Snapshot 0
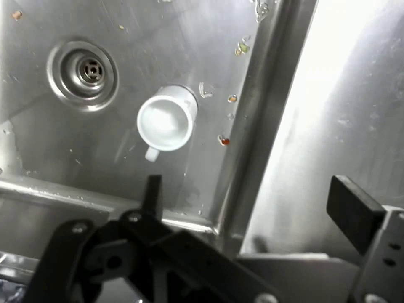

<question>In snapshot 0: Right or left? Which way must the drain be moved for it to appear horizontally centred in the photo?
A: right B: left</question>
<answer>A: right</answer>
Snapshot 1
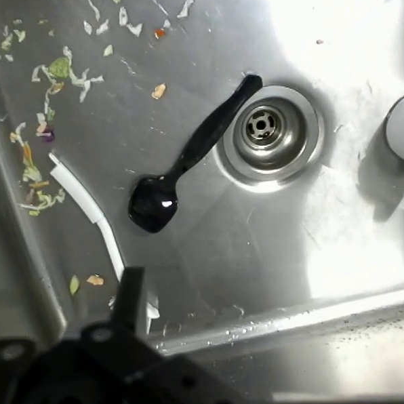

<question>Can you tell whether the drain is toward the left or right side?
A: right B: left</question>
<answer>A: right</answer>
